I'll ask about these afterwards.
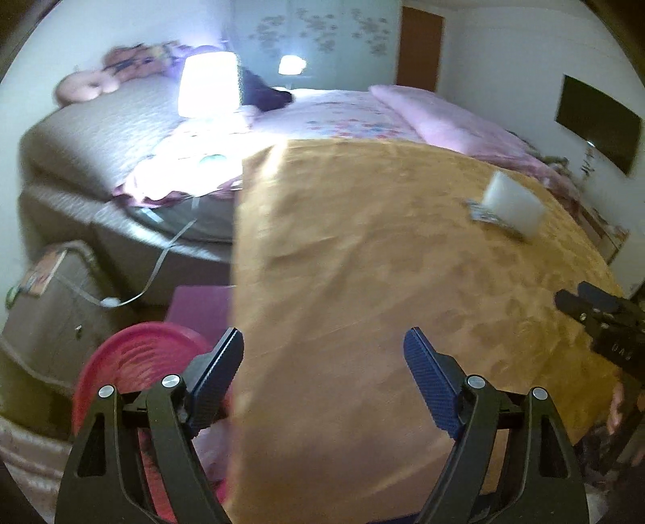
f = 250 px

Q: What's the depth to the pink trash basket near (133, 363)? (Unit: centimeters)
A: Somewhere near 20.5 cm.
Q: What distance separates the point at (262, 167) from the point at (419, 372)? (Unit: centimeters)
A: Just about 33.9 cm.
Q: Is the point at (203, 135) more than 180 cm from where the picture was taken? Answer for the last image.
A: No.
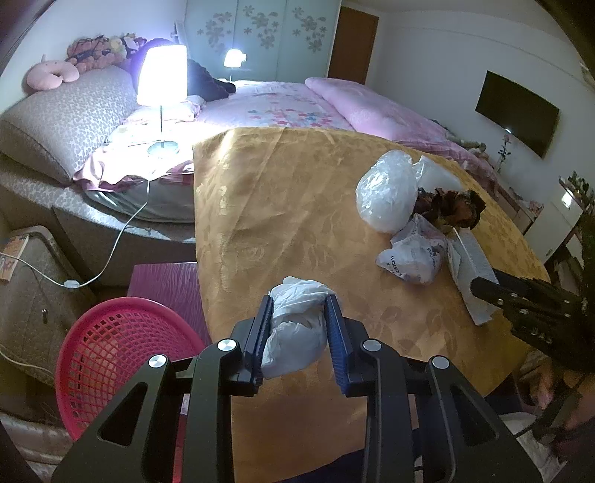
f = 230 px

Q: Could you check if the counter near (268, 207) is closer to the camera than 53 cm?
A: Yes.
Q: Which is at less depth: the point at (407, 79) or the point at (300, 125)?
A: The point at (300, 125) is closer.
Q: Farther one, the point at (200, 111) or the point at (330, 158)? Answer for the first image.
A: Probably the point at (200, 111).
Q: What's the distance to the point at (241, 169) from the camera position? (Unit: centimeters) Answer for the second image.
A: I'd estimate 27.3 cm.
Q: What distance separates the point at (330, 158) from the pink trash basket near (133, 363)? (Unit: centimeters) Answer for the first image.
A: I get 36.4 cm.
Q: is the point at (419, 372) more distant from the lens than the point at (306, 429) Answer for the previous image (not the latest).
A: No.
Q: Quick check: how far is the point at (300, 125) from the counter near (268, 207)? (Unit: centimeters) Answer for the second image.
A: That's roughly 77.2 cm.
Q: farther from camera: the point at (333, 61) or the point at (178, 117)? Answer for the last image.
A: I think the point at (333, 61).
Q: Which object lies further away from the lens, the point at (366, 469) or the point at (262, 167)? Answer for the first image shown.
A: It would be the point at (262, 167).
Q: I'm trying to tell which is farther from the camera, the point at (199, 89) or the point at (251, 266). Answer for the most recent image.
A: The point at (199, 89), it's more distant.
